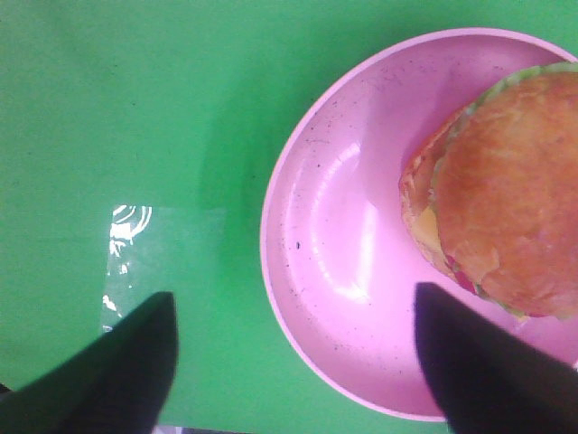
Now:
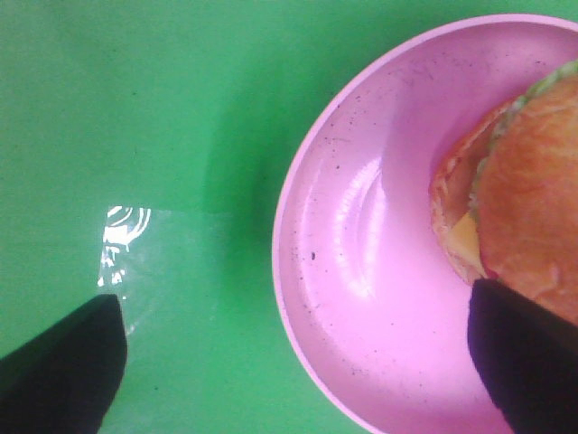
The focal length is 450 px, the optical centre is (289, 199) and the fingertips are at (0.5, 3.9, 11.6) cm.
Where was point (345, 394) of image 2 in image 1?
[328, 367]
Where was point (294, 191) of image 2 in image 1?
[279, 188]
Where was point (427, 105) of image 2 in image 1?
[397, 108]
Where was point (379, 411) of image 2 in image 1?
[359, 381]
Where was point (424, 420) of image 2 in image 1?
[399, 388]
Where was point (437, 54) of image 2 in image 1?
[405, 63]
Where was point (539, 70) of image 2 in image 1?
[497, 74]
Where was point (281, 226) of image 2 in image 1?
[268, 219]
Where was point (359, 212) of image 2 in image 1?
[339, 205]
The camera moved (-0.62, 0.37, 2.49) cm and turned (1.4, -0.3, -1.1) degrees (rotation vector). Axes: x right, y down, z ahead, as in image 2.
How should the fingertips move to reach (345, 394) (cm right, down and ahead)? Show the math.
Match in image 1: (328, 367)
Lens distortion: small
With the camera's turn undone = (328, 367) rotated by (-1.4, 0.3, 1.1) degrees = (327, 380)
Disparity in x = 327 - 345 = -18 px
Pixels from centre = 327 - 289 = 38 px
Depth = (focal length * move right - pixels from centre * move ahead) / disparity = (450 * (-0.62) - 38 * 2.49) / (-18) = (-279 - 94.62) / (-18) = -373.62 / (-18) = 20.8 cm
Right of the camera = (x - centre x) * depth / focal length = (345 - 289) * 20.8 / 450 = 2.6 cm
Down from the camera = (y - centre y) * depth / focal length = (394 - 199) * 20.8 / 450 = 9.0 cm
From the fingertips = (right, down, depth) - fingertips = (2.6, 9.0, 20.8) - (0.5, 3.9, 11.6) = (2.1, 5.1, 9.2) cm
If I closed now, would that point be between the fingertips? no
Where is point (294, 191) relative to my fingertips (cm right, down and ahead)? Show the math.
Match in image 1: (279, 188)
Lens distortion: small
With the camera's turn undone = (279, 188) rotated by (-1.4, 0.3, 1.1) degrees = (281, 199)
Disparity in x = 281 - 294 = -13 px
Pixels from centre = 281 - 289 = -8 px
Depth = (focal length * move right - pixels from centre * move ahead) / disparity = (450 * (-0.62) - (-8) * 2.49) / (-13) = (-279 - (-19.92)) / (-13) = -259.08 / (-13) = 19.9 cm
Right of the camera = (x - centre x) * depth / focal length = (294 - 289) * 19.9 / 450 = 0.2 cm
Down from the camera = (y - centre y) * depth / focal length = (191 - 199) * 19.9 / 450 = -0.4 cm
From the fingertips = (right, down, depth) - fingertips = (0.2, -0.4, 19.9) - (0.5, 3.9, 11.6) = (-0.3, -4.3, 8.3) cm
If I closed now, would that point be between the fingertips? no
